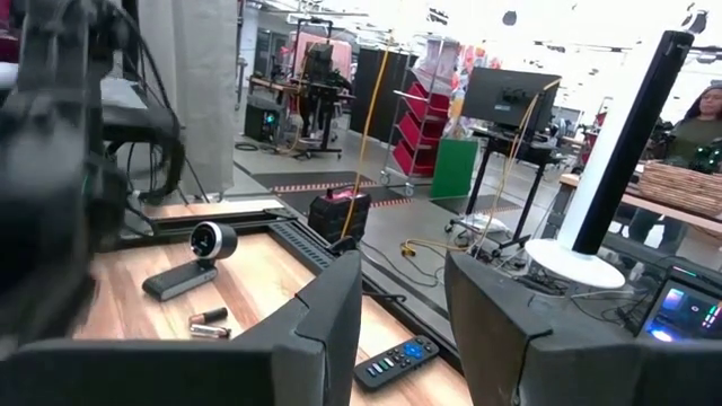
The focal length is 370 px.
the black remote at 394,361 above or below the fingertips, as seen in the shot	Below
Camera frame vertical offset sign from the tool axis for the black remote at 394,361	Down
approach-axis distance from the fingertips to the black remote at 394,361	28cm
